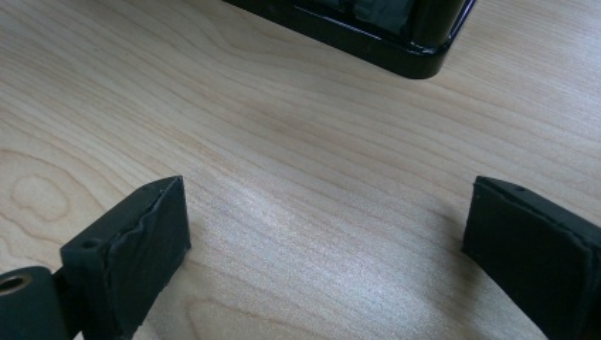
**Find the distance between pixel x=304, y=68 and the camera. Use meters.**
The depth of pixel x=304, y=68 is 0.132 m.

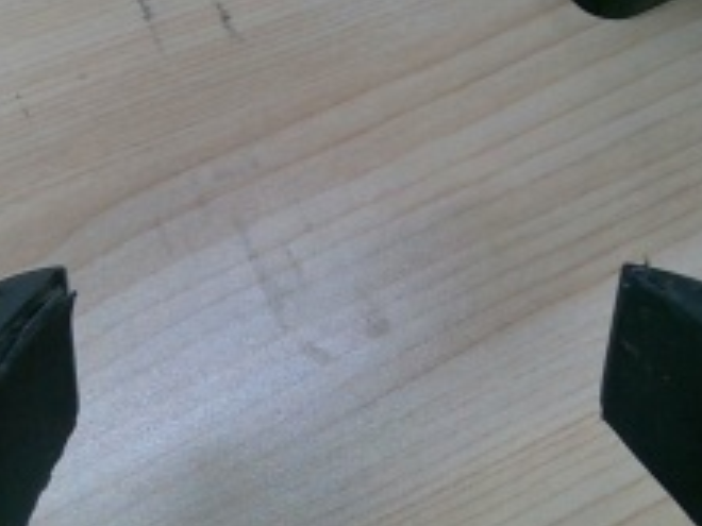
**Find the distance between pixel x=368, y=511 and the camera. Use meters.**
The depth of pixel x=368, y=511 is 0.155 m.

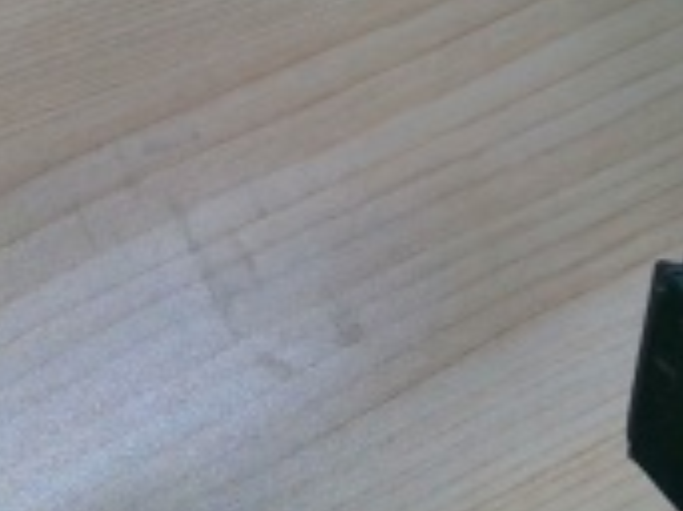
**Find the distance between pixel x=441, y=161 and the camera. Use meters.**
The depth of pixel x=441, y=161 is 0.192 m.

